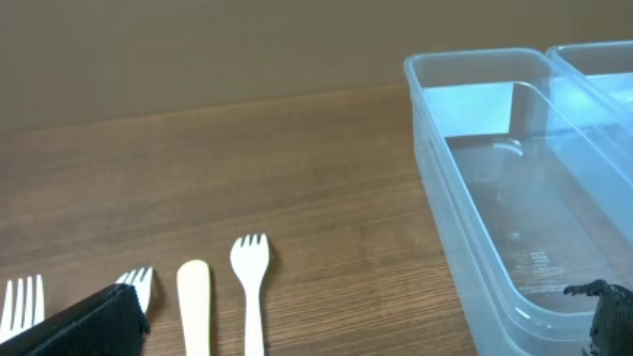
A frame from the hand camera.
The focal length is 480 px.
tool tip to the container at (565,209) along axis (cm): 26
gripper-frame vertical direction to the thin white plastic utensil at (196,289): down
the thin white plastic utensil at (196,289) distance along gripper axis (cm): 18
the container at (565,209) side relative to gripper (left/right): right
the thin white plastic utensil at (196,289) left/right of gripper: left
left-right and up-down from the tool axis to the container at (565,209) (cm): 16 right / 15 down
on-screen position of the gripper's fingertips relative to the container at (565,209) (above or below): below
